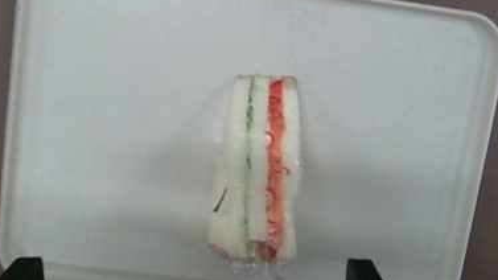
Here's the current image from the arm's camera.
The sandwich — how long is it (metres)? Digits only.
0.15
Can you tell whether the sandwich is broader than 0.1 m? (Y/N)
N
Give me the direct distance from the sandwich @ column 258, row 175 to the tray @ column 115, row 108. (Unit: metres) Digits only.
0.12
